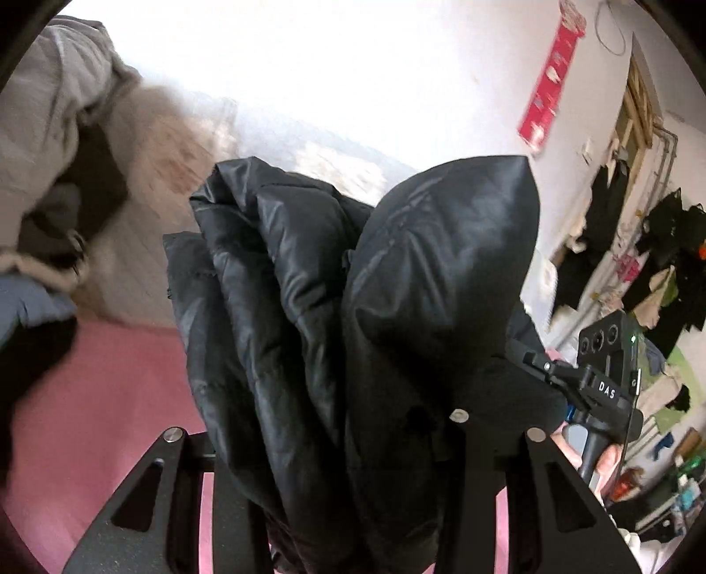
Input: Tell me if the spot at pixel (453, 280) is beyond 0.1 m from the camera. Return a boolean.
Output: false
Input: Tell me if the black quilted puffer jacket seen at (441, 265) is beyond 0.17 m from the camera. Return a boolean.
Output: false
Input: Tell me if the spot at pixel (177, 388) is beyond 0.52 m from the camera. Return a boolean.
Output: false
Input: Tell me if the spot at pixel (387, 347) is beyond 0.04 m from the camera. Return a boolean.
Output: true
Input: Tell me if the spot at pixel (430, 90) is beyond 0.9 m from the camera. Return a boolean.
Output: false
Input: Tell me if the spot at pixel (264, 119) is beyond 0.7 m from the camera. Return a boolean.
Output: false
